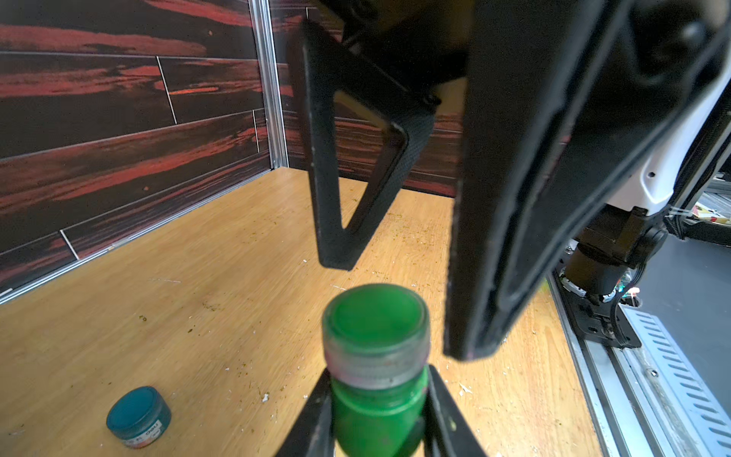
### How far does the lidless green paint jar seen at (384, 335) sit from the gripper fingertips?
Approx. 4 cm.

